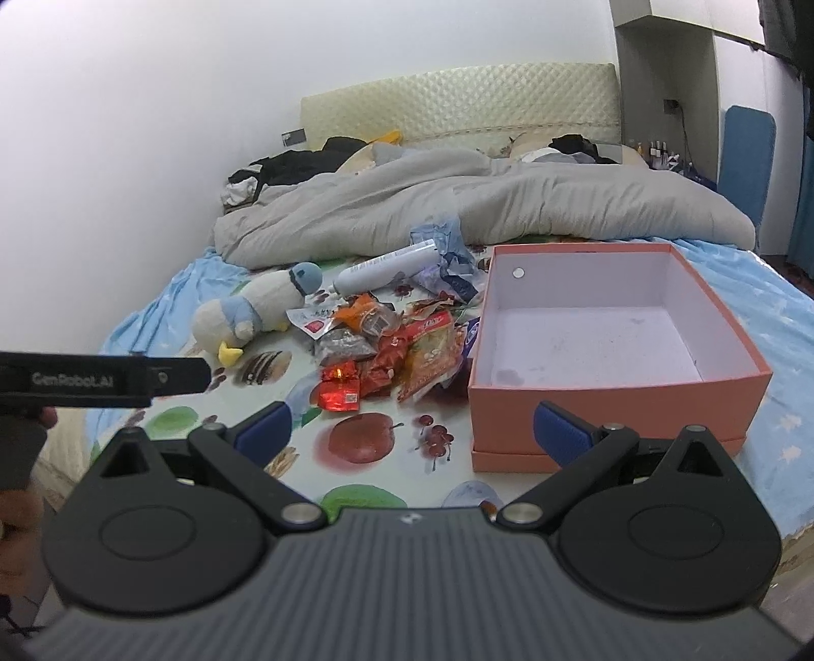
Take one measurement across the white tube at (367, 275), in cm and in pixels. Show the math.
True span ≈ 23.2 cm
Edge pixels: (329, 289), (438, 251)
Apparent span = √((438 - 329)² + (289 - 251)²) = 115 px
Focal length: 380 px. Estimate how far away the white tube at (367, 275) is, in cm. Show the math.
Depth = focal length · true span / apparent span = 380 · 23.2 / 115 = 76.7 cm
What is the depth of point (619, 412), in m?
0.28
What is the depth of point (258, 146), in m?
2.18
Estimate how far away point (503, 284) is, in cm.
61.9
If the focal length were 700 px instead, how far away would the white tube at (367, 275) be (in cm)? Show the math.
Depth = focal length · true span / apparent span = 700 · 23.2 / 115 = 141.2 cm
